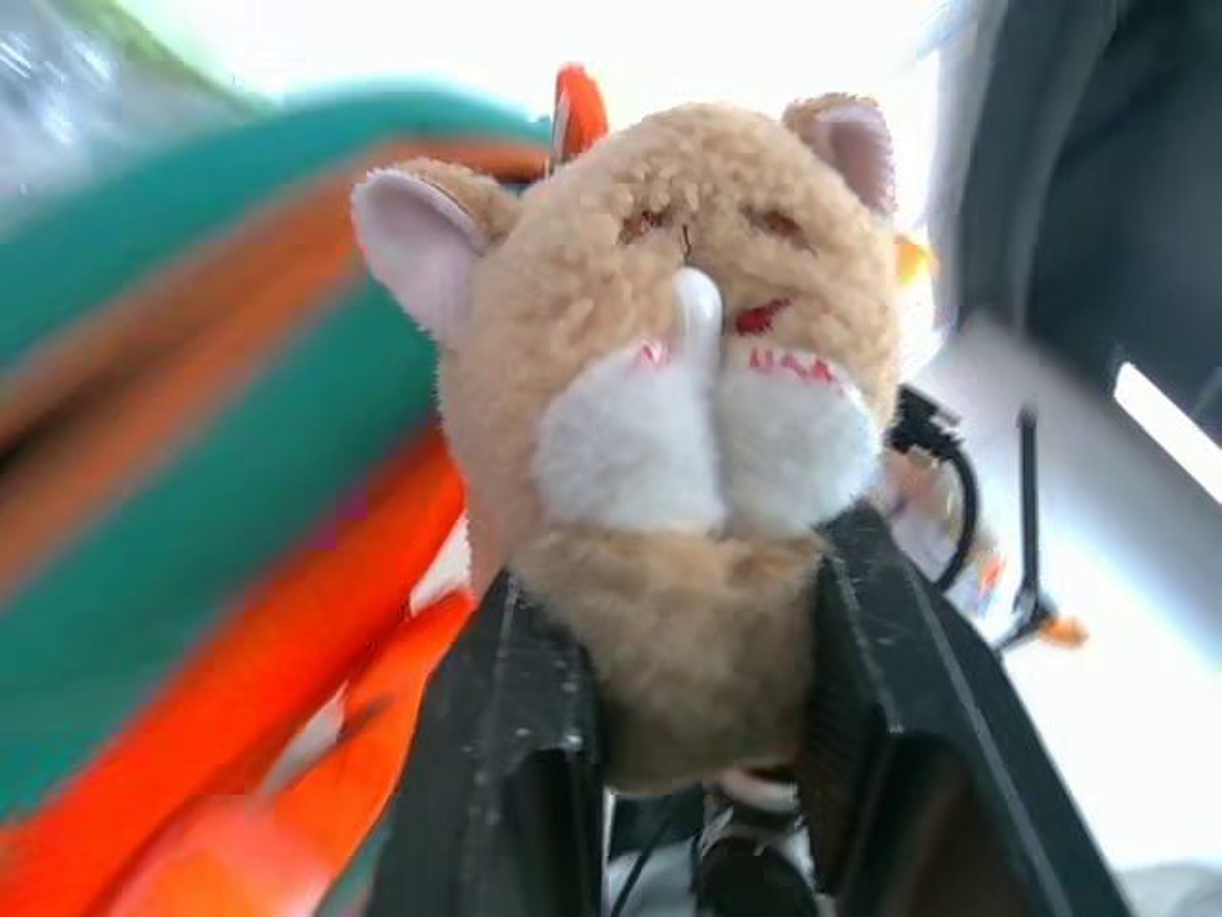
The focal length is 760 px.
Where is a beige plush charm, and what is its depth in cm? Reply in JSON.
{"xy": [663, 325], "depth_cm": 7.6}
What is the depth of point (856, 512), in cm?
8.2
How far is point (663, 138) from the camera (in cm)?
8.6
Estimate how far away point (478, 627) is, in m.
0.067
